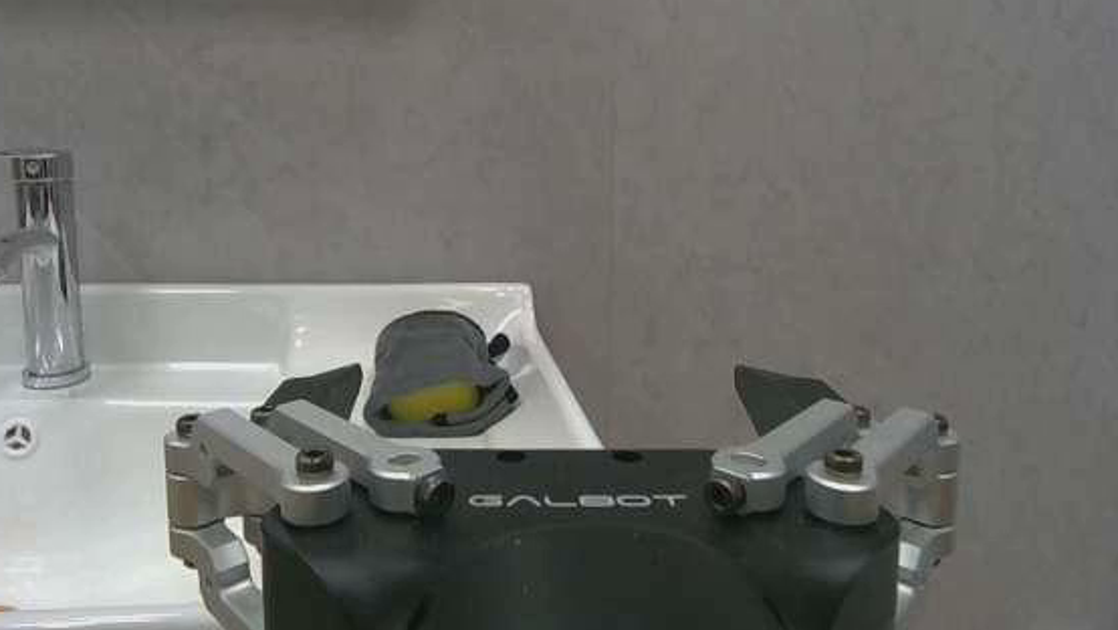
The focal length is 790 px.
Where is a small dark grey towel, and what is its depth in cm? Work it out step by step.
Pixel: (428, 350)
Endpoints: (376, 373), (505, 373)
Span in pixels = 505 − 376 = 129 px
Physical span ≈ 9.3 cm
Distance = focal length × physical span ÷ span in pixels = 790 × 9.3 ÷ 129 = 57.0 cm
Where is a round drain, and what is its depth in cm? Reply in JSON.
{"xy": [17, 435], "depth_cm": 58.9}
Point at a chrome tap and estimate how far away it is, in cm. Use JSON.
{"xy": [43, 245], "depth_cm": 61.5}
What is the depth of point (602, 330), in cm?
77.8
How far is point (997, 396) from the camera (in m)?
0.831
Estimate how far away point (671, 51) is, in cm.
76.4
